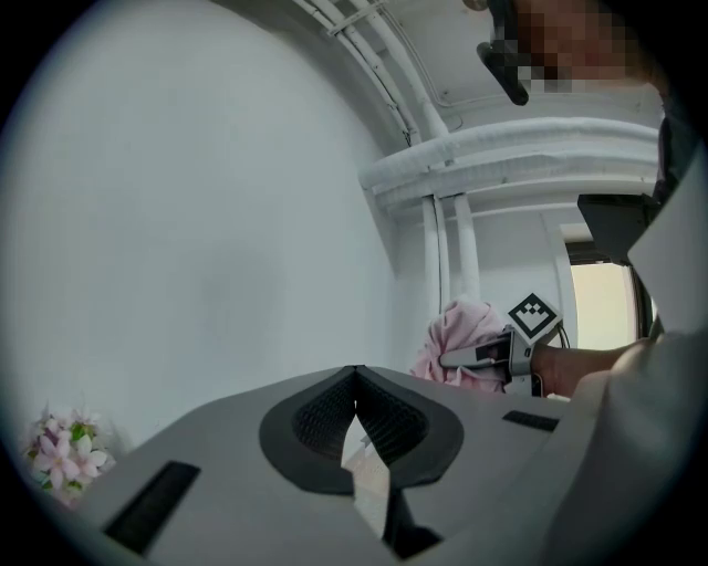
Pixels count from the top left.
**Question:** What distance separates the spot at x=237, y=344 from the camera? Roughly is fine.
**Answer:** 37cm

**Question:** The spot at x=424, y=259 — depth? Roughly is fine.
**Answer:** 115cm

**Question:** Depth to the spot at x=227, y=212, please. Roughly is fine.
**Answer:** 36cm

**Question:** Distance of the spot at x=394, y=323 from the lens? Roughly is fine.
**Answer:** 115cm

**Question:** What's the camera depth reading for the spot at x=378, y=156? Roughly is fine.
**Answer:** 118cm

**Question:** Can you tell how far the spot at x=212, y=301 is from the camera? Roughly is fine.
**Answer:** 33cm

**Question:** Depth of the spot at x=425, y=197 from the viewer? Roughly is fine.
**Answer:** 97cm

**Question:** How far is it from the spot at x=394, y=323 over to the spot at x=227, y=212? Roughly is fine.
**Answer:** 111cm

